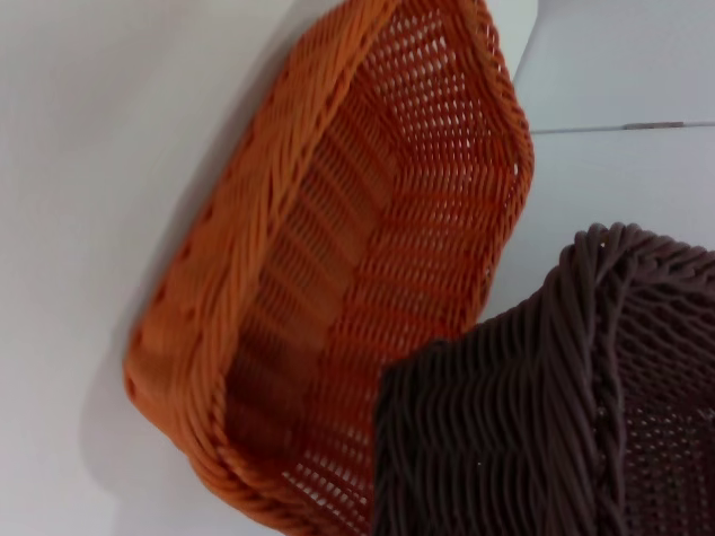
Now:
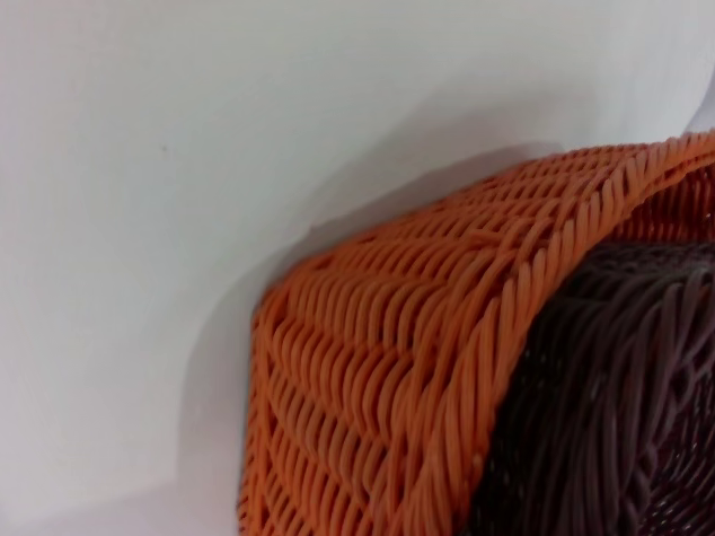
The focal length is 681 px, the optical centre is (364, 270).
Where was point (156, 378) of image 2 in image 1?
out of view
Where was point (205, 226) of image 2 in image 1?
out of view
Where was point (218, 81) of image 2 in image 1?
out of view
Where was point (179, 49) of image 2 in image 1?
out of view
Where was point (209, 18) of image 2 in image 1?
out of view
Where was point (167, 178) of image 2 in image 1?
out of view
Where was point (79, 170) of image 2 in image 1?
out of view
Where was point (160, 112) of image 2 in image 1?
out of view
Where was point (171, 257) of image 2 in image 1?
out of view
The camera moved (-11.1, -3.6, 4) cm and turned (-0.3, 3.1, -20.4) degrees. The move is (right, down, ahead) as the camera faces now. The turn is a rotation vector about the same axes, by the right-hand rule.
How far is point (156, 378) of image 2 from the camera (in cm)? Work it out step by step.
Same point in image 1: out of view, so can't triangulate
Depth ≈ 18.4 cm
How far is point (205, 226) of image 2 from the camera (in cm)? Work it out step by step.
Same point in image 1: out of view, so can't triangulate
Depth ≈ 18.0 cm
